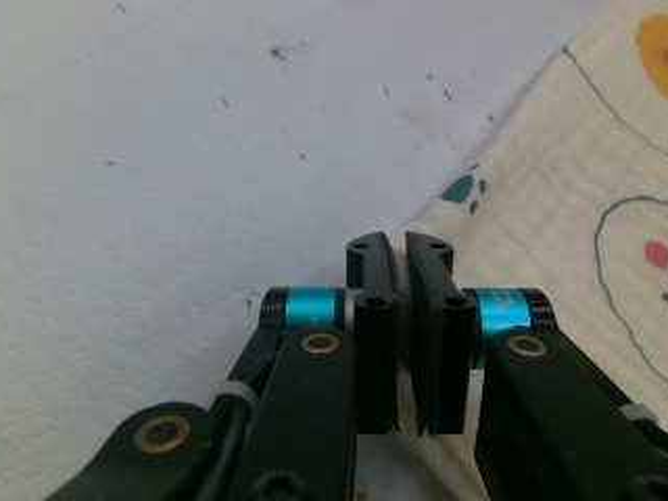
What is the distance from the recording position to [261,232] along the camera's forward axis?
12.5 cm

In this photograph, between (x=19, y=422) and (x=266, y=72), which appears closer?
(x=19, y=422)

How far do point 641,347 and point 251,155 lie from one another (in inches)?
4.76

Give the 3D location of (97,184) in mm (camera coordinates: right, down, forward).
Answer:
(-66, -18, 129)

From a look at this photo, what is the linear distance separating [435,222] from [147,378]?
0.078 meters

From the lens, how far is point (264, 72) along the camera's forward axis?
0.151m

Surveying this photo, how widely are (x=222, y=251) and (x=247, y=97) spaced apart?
55 millimetres

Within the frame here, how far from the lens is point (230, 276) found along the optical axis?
11.9cm

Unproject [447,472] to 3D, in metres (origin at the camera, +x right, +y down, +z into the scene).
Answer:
(0.022, 0.043, 0.087)

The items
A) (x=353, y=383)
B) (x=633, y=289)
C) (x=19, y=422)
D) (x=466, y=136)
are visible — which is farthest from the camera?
(x=466, y=136)

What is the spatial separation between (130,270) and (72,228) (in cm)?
2.1

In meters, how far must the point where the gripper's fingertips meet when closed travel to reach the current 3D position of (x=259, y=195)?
0.045

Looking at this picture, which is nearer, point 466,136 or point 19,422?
point 19,422

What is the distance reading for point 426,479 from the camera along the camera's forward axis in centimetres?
9.2

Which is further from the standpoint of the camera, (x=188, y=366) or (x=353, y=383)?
(x=188, y=366)

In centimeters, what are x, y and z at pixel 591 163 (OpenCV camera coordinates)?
(8.3, -2.8, 14.1)

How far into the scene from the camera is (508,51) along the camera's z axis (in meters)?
0.163

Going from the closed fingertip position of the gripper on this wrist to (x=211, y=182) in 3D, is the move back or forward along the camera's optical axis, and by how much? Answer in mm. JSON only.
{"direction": "forward", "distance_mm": 18}

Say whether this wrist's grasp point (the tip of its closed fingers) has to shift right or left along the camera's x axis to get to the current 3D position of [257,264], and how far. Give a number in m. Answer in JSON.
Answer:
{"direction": "left", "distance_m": 0.034}

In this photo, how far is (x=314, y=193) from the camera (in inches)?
5.18

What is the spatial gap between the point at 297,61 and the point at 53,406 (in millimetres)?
122

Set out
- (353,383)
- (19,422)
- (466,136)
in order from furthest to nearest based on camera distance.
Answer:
(466,136)
(19,422)
(353,383)

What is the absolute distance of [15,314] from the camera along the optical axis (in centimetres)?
11.2

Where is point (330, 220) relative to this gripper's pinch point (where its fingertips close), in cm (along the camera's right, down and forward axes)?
(-1.5, -1.6, 1.5)

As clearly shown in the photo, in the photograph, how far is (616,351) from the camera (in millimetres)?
116

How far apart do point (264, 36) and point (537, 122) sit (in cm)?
9.8

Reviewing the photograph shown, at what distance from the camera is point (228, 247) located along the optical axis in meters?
0.123
